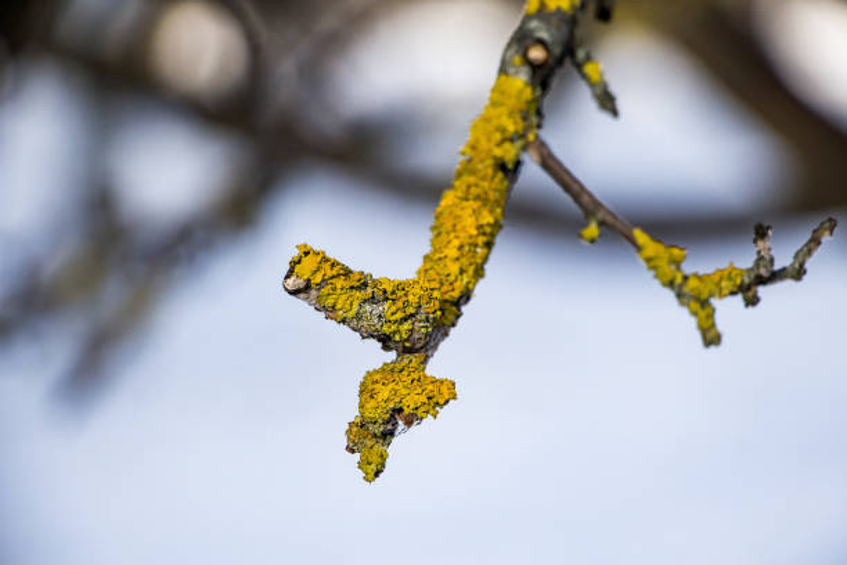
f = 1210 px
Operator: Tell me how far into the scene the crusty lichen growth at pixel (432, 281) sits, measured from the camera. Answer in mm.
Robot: 297mm
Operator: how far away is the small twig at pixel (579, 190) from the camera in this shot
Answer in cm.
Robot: 28.0cm
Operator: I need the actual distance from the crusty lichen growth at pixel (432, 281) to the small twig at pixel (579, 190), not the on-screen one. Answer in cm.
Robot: 4.3cm
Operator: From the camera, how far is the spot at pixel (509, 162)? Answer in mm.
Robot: 294mm
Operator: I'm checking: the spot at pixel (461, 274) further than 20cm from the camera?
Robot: yes
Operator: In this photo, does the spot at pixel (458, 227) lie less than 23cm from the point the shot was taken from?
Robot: no
